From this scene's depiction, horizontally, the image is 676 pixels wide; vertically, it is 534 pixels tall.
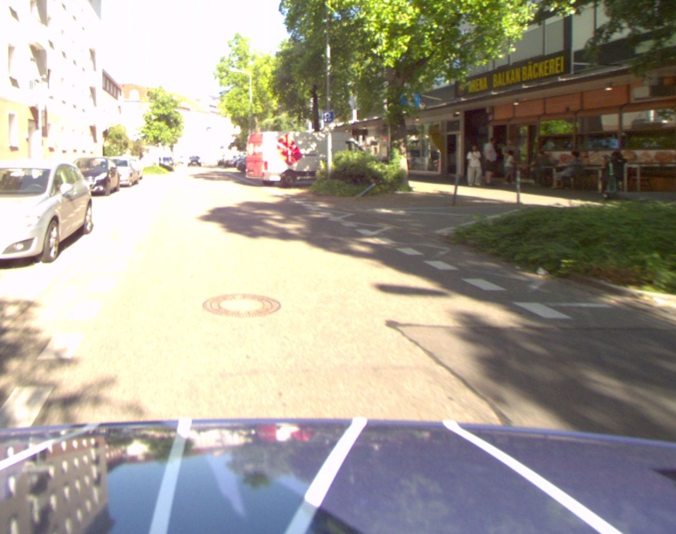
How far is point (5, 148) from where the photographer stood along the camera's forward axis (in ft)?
55.3

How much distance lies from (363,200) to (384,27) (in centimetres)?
540

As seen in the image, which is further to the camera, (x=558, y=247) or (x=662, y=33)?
(x=662, y=33)

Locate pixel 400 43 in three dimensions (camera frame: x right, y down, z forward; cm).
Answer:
(173, -640, 1505)

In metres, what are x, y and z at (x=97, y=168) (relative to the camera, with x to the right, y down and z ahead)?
(-8.81, -3.44, 17.35)

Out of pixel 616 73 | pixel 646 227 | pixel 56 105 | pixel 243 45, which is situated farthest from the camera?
pixel 243 45

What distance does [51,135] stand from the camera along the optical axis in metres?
23.6

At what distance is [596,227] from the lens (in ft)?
26.4

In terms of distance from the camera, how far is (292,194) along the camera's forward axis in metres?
20.0

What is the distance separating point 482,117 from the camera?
27.8 m

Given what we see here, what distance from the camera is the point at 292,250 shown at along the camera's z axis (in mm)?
8865

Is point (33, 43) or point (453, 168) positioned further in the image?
point (453, 168)

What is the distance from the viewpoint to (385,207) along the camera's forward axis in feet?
51.7

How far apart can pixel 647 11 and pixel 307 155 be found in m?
16.2

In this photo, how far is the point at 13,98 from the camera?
57.1 feet

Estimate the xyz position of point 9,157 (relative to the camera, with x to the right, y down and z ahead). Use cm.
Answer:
(-1269, -398, 1733)

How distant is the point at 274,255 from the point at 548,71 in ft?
47.4

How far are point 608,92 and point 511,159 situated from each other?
164 inches

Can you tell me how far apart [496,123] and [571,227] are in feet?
60.1

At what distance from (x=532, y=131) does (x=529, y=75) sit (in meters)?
4.76

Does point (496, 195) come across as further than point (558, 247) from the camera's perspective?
Yes

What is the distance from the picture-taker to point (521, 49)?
23453 mm

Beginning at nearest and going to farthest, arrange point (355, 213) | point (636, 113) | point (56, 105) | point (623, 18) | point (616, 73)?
point (623, 18) < point (355, 213) < point (616, 73) < point (636, 113) < point (56, 105)
